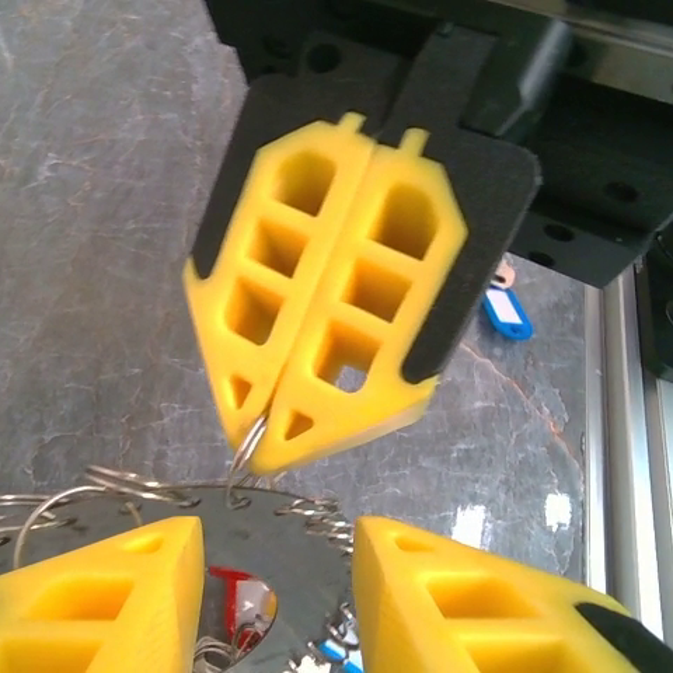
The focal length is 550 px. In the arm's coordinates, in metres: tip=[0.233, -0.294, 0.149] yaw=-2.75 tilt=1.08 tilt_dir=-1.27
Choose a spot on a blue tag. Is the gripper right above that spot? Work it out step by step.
Blue tag: at (505, 311)
Spot straight below the gripper: (223, 642)
Gap right in the picture ≈ 0.146 m
Gap up in the picture ≈ 0.163 m
Picture right, in the arm's axes = (cos(yaw), sin(yaw)) = (cos(-2.75), sin(-2.75)) = (-0.924, -0.382)
Picture up, in the arm's axes = (-sin(yaw), cos(yaw)) = (0.382, -0.924)
Move = gap right × picture right + gap up × picture up = 0.146 × (-0.924, -0.382) + 0.163 × (0.382, -0.924) = (-0.073, -0.206) m
Target = tip + move = (0.233, -0.294) + (-0.073, -0.206) = (0.160, -0.500) m
Distance to move = √((-0.073)² + (-0.206)²) = 0.219 m
Lined up (within 0.02 m)? 0.219 ≥ 0.02, so no
